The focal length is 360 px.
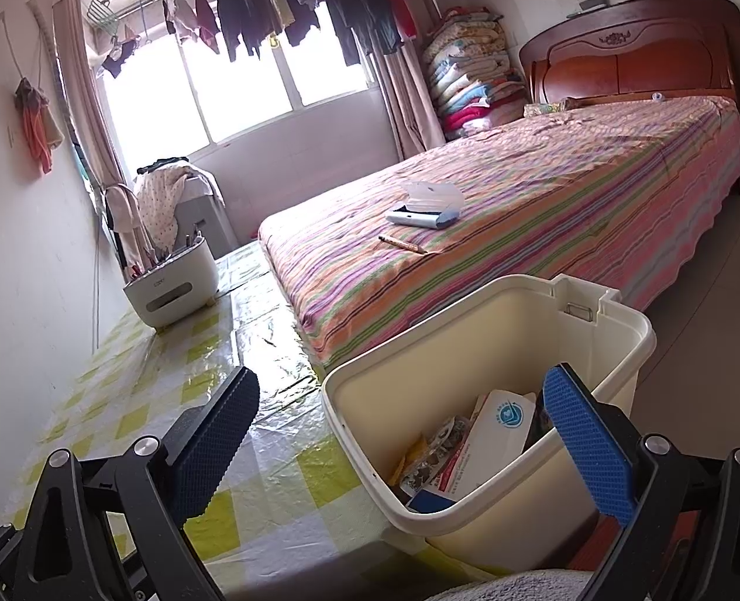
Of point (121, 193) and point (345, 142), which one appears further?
point (345, 142)

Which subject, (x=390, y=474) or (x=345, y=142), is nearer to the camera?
(x=390, y=474)

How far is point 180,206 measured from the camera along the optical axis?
2010mm

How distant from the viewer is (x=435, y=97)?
2.650 metres

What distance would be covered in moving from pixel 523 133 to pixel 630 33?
1102 millimetres

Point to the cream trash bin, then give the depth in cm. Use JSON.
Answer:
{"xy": [592, 334], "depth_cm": 25.7}

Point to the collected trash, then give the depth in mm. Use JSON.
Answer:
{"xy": [479, 450], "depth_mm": 261}

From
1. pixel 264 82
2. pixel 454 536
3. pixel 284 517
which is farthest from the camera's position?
pixel 264 82

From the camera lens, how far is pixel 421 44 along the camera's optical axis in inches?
99.63

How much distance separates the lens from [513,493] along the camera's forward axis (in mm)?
171

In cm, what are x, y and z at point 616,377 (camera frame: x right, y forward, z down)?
(14.5, 17.4, 4.9)

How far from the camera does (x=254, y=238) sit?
277.3cm

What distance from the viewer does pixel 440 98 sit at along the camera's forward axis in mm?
2600

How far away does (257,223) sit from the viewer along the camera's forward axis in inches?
108.62

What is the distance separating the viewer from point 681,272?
0.792 meters

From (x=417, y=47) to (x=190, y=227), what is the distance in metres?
2.358

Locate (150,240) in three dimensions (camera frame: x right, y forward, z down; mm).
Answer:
(-1370, 1916, -340)

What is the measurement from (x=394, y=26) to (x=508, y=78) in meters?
0.969

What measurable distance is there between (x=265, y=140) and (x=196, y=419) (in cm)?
295.9
